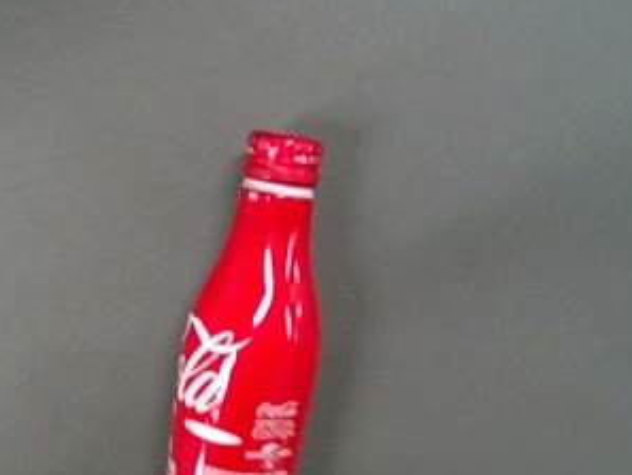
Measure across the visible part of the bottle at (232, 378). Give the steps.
Real size: about 4.9 cm
Edge pixels: (180, 370), (312, 392)
Size in the image = sqrt((312 - 180)^2 + (392 - 370)^2) = 134 px
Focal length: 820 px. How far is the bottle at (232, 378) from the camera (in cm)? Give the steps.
Depth = focal length * real size / size in the image = 820 * 4.9 / 134 = 30.0 cm
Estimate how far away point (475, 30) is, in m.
0.31
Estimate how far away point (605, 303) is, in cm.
32.7
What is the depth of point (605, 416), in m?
0.34
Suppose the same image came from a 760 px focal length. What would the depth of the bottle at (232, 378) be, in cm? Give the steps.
Depth = focal length * real size / size in the image = 760 * 4.9 / 134 = 27.8 cm
